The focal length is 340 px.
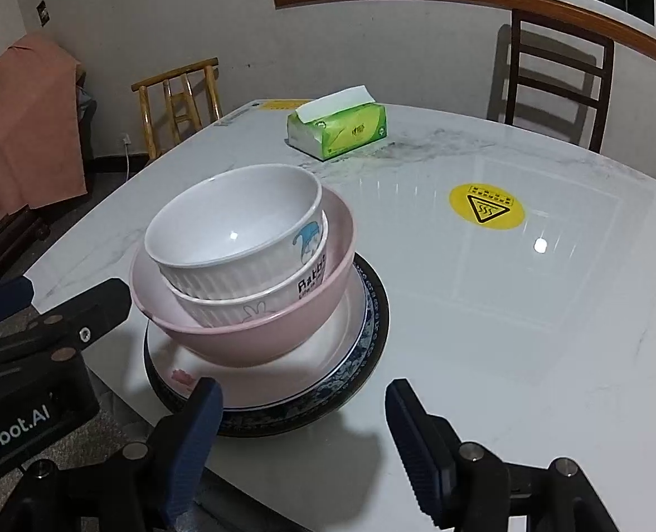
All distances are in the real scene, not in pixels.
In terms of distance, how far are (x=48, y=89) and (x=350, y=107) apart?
6.518 ft

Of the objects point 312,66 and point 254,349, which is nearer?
point 254,349

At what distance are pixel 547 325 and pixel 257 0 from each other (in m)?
1.443

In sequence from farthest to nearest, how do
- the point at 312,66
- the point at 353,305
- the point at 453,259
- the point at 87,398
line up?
the point at 312,66 > the point at 453,259 > the point at 353,305 > the point at 87,398

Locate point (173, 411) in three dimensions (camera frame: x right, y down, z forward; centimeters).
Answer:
(-10.4, 9.8, 19.9)

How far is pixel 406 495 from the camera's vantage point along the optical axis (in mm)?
177

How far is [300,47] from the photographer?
1.145 meters

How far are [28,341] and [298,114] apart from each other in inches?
18.60

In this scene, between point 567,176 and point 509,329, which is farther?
point 567,176

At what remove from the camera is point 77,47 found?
1442 mm

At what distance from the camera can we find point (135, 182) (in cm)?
55.3

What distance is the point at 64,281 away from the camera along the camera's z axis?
1.215 feet

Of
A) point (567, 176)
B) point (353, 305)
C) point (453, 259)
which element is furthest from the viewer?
point (567, 176)

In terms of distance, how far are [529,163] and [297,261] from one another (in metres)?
0.464

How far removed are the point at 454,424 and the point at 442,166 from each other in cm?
36.2

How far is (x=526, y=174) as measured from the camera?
0.435 meters

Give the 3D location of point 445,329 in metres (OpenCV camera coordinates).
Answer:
(0.097, 0.050, 0.266)

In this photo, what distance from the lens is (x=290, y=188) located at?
0.776ft

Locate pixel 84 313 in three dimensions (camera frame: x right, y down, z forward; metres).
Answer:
(-0.083, 0.015, 0.096)

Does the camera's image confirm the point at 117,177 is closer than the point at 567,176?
No

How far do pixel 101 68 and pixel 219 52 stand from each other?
99.6cm

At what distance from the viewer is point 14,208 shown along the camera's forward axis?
1.384m

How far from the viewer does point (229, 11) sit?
111.3cm
